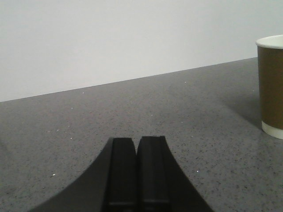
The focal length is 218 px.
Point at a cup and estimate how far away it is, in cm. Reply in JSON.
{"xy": [270, 84], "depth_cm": 28.9}
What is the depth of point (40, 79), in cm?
65.1
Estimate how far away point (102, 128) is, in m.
0.403
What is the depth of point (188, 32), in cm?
66.5
